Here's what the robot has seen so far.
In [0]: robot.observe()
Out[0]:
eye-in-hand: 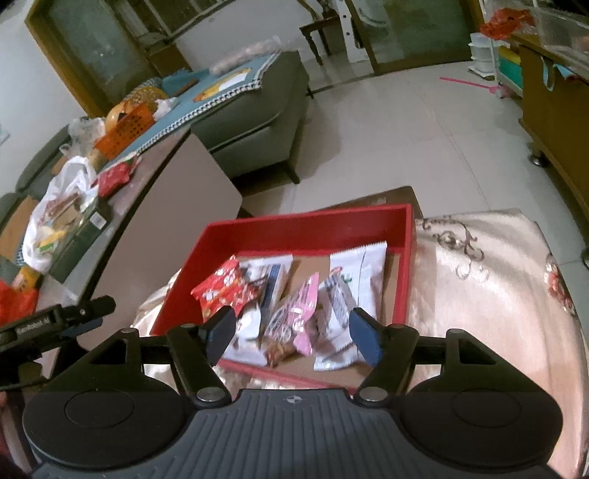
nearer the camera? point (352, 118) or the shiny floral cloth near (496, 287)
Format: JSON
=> {"estimate": "shiny floral cloth near (496, 287)"}
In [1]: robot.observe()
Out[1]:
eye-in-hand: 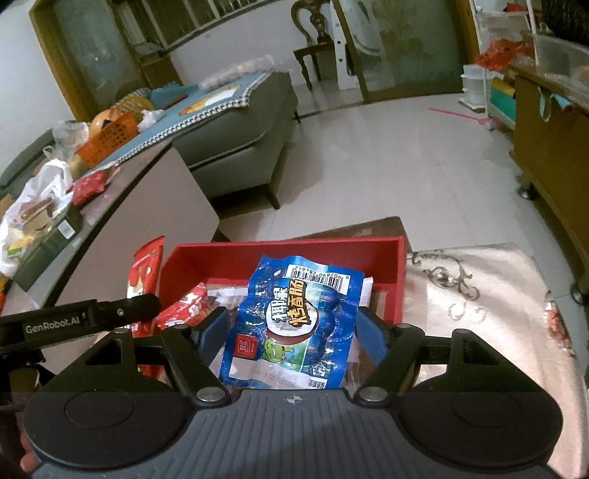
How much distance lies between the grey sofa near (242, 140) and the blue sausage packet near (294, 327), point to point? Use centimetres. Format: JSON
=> {"estimate_cm": 70.5}
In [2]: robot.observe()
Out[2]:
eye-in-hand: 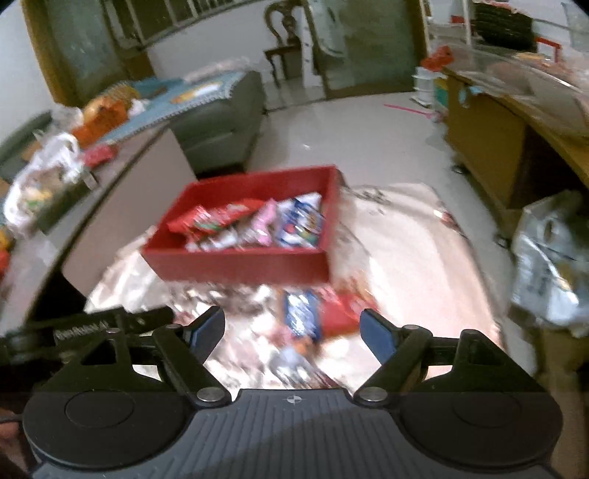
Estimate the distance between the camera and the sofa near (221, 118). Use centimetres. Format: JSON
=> {"estimate_cm": 84.0}
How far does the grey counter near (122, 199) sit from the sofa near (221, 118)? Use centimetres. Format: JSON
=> {"estimate_cm": 47.8}
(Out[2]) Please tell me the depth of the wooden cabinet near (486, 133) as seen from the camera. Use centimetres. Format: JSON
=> {"estimate_cm": 51.8}
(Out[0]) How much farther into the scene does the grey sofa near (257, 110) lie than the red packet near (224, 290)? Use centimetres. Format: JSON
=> {"estimate_cm": 39.4}
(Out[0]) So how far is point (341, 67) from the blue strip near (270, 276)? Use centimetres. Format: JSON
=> {"estimate_cm": 197.5}
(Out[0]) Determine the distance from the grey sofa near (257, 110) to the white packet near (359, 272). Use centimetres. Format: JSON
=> {"estimate_cm": 62.4}
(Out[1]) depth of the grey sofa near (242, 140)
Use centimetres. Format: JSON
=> {"estimate_cm": 72.3}
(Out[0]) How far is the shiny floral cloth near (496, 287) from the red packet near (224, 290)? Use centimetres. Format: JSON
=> {"estimate_cm": 30.2}
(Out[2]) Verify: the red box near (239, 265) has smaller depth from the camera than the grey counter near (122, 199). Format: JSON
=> {"estimate": true}
